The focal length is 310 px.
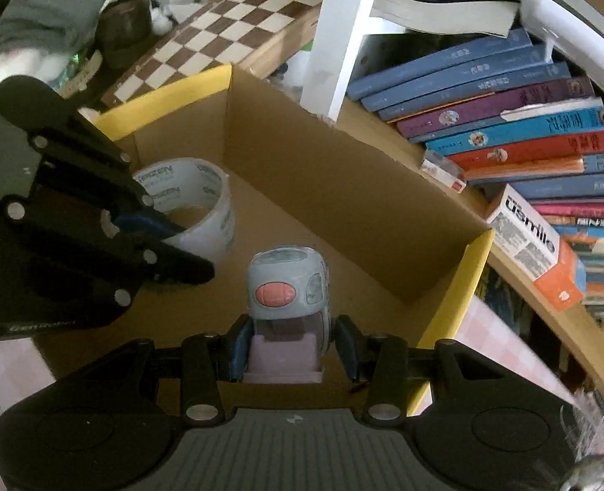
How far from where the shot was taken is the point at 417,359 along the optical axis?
8.7 centimetres

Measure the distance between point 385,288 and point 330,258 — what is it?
5.7 centimetres

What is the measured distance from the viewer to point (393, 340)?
96 mm

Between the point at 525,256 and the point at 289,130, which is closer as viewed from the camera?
the point at 289,130

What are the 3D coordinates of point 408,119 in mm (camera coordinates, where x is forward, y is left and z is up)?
(327, -125, 146)

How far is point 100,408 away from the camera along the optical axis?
0.161ft

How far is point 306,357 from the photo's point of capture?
0.12m

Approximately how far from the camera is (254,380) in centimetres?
11.3

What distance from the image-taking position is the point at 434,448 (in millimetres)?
42

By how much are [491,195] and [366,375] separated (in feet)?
1.00

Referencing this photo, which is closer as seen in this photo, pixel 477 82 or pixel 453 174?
pixel 477 82

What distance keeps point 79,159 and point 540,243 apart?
36.3 centimetres

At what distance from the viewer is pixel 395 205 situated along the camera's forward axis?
20.6cm

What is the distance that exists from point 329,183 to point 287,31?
189mm

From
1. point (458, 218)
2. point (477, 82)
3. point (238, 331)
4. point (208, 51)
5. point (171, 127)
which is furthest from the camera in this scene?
point (208, 51)

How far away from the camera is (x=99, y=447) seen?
38 millimetres

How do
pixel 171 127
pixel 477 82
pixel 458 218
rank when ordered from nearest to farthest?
1. pixel 458 218
2. pixel 171 127
3. pixel 477 82

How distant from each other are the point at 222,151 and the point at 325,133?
5.19 inches

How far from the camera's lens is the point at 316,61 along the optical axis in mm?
261

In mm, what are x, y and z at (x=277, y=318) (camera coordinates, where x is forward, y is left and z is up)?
(123, 10, -29)

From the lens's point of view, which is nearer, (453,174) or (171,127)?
(171,127)

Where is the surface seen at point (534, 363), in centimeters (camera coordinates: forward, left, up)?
(25.5, -26.2, -13.1)

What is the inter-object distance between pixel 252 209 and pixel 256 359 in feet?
0.63
